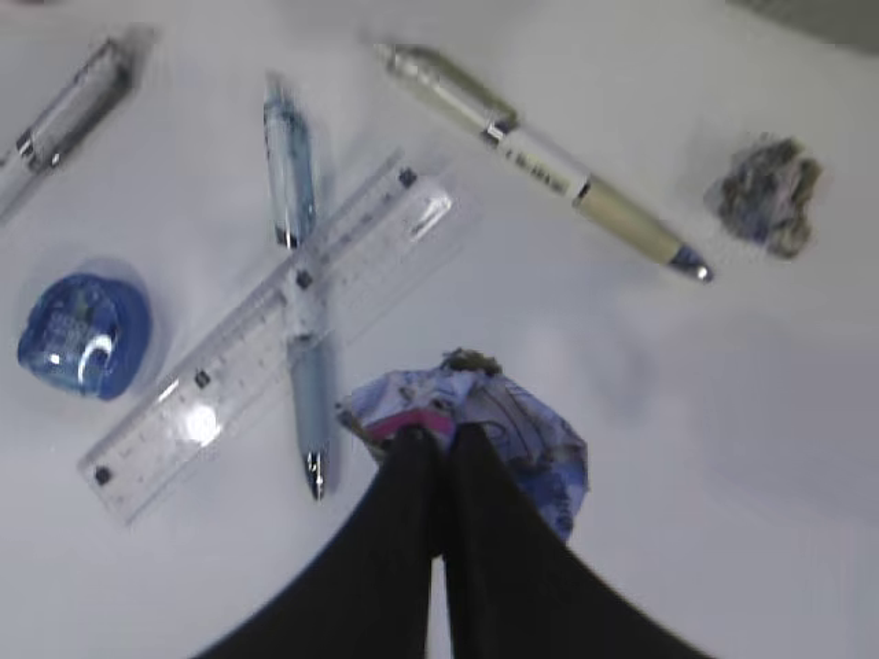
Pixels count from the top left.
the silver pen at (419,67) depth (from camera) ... 24 centimeters
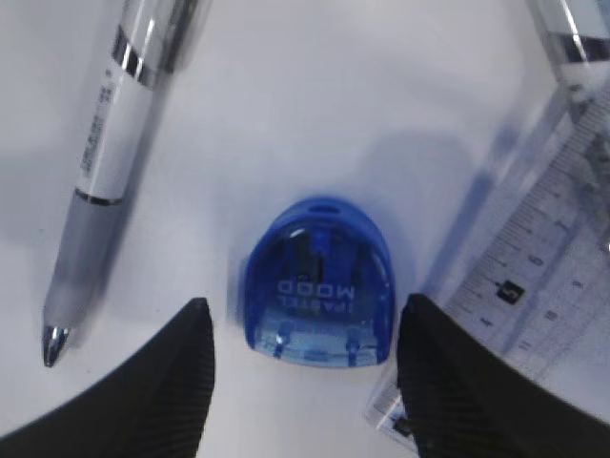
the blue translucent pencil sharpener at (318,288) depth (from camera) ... 11 centimeters
